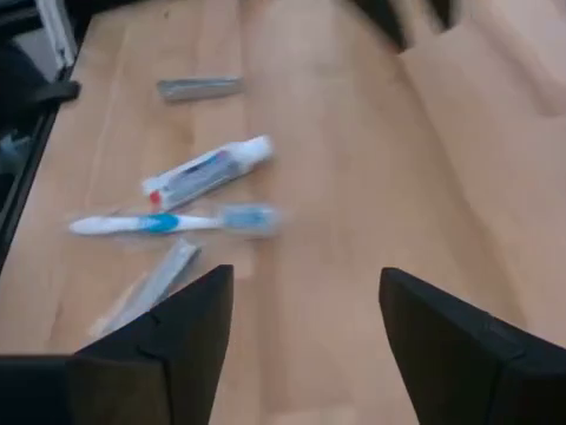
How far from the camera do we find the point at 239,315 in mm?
226

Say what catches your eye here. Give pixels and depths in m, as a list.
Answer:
- toothbrush (169, 222): 0.263 m
- silver sachet (199, 86): 0.344 m
- tube (209, 169): 0.277 m

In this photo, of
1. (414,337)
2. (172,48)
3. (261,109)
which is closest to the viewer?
(414,337)

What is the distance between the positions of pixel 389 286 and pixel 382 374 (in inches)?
4.58

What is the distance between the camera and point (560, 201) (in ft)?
0.74

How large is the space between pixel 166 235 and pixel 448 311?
0.22 meters

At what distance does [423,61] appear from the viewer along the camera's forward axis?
318 millimetres

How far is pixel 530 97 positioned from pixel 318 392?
0.25m

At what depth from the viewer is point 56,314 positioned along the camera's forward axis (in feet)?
0.82

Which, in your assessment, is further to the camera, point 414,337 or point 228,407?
point 228,407

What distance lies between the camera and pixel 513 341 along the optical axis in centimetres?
6.4

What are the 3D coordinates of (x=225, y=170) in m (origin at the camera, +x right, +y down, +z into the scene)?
(-0.041, -0.030, 0.274)

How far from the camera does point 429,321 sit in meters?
0.08

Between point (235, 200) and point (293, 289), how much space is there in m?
0.08

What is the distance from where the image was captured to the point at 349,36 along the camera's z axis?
35.8cm

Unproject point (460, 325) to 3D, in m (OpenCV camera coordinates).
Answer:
(0.032, 0.020, 0.070)

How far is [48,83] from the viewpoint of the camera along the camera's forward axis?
0.42 metres

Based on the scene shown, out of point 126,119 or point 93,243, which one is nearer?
point 93,243
